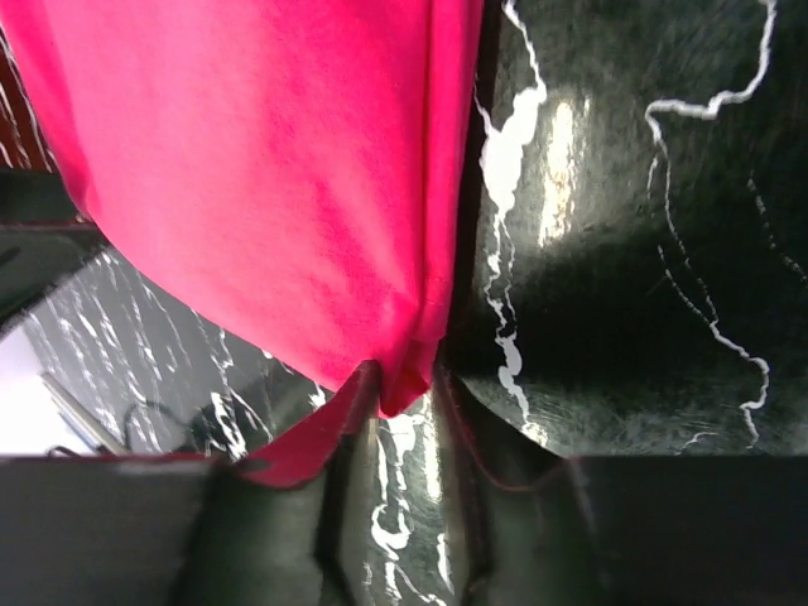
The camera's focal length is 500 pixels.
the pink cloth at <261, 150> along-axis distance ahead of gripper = 0.03 m
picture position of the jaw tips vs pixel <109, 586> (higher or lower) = higher
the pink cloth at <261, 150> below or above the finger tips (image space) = above
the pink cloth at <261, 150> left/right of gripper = left
